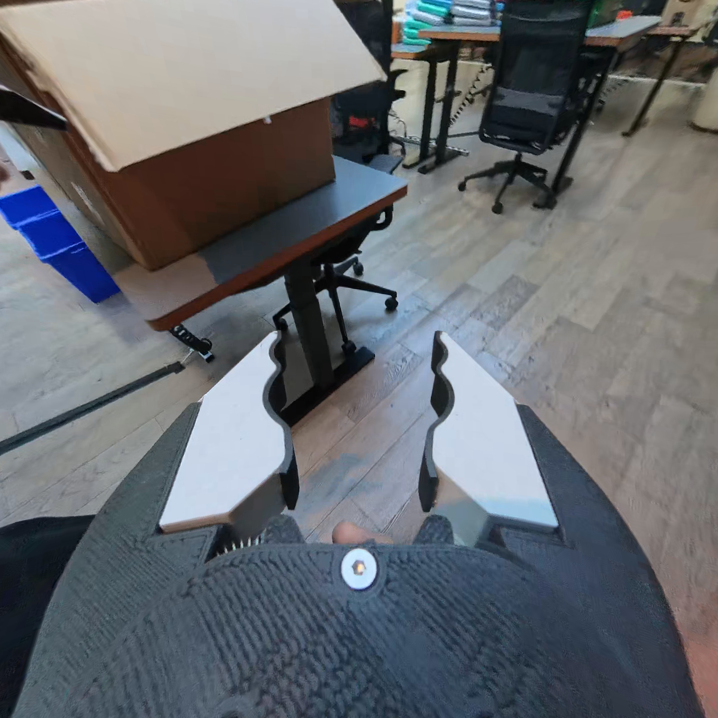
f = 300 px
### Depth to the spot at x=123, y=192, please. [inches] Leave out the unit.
21.6

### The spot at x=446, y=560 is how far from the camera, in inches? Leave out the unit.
2.0

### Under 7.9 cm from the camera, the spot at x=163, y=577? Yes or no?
yes

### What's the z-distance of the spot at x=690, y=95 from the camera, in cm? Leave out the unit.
370.1

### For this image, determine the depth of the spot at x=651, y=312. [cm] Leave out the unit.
154.8

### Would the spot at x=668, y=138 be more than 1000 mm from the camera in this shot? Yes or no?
yes

